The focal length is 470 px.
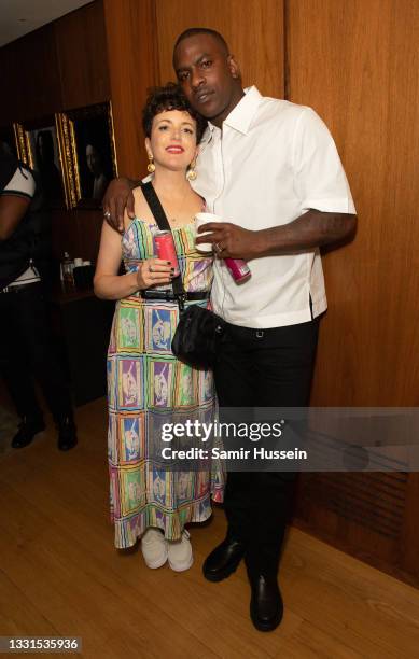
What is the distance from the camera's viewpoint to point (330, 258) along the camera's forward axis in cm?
168

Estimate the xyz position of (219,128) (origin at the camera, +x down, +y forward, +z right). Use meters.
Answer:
(-0.64, 1.52, 0.03)

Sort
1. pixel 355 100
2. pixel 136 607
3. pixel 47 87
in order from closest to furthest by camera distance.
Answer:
pixel 355 100 → pixel 136 607 → pixel 47 87

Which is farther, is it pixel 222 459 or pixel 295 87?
pixel 222 459

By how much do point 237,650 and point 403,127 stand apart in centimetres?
173

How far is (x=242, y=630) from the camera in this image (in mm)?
1634

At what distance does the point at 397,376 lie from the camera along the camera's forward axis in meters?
1.62

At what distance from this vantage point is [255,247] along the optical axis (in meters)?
1.36

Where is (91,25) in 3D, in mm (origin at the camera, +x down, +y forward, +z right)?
(-1940, 3023, -756)

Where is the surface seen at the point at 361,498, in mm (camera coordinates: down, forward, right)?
(663, 1864, 597)

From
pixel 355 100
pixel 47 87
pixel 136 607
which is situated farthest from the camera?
pixel 47 87

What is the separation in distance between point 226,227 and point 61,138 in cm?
259

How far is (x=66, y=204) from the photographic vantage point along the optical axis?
3.61 metres

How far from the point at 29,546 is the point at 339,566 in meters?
1.30

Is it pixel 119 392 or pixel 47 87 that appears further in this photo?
pixel 47 87

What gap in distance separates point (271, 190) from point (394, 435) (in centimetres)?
97

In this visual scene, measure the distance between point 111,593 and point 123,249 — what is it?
129 centimetres

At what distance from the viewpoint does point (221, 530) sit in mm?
2102

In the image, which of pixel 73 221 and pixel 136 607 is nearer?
pixel 136 607

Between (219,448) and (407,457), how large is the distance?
0.70 metres

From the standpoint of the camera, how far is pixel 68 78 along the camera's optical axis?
3291mm

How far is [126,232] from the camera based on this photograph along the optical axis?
1.59 m

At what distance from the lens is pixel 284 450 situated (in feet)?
5.83
